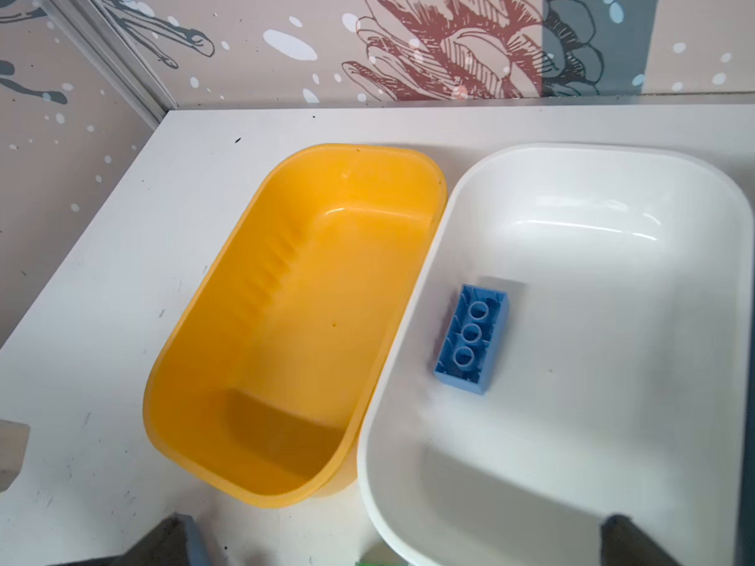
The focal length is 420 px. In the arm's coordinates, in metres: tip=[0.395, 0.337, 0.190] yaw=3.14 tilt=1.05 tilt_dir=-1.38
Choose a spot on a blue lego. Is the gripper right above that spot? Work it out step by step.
Blue lego: at (482, 308)
Where the gripper would land: (489, 558)
Offset right in the image ~ 0.015 m
Offset up in the image ~ 0.136 m
Image right, in the arm's axes = (cos(yaw), sin(yaw)) = (cos(3.14), sin(3.14)) = (-1.000, 0.002)
Image up, in the arm's axes = (-sin(yaw), cos(yaw)) = (-0.002, -1.000)
Move = offset right * image right + offset up * image up = 0.015 * (-1.000, 0.002) + 0.136 * (-0.002, -1.000) = (-0.015, -0.136) m
Goal = tip + move = (0.395, 0.337) + (-0.015, -0.136) = (0.380, 0.201) m
Distance to move = sqrt((-0.015)**2 + (-0.136)**2) = 0.137 m
Lined up (within 0.02 m)? 0.137 >= 0.02, so no
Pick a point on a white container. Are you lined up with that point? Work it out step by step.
White container: at (610, 236)
Where the gripper would land: (489, 558)
Offset right in the image ~ 0.108 m
Offset up in the image ~ 0.182 m
Image right, in the arm's axes = (cos(yaw), sin(yaw)) = (cos(3.14), sin(3.14)) = (-1.000, 0.002)
Image up, in the arm's axes = (-sin(yaw), cos(yaw)) = (-0.002, -1.000)
Move = offset right * image right + offset up * image up = 0.108 * (-1.000, 0.002) + 0.182 * (-0.002, -1.000) = (-0.108, -0.182) m
Goal = tip + move = (0.395, 0.337) + (-0.108, -0.182) = (0.287, 0.155) m
Distance to move = sqrt((-0.108)**2 + (-0.182)**2) = 0.212 m
Lined up (within 0.02 m)? 0.212 >= 0.02, so no
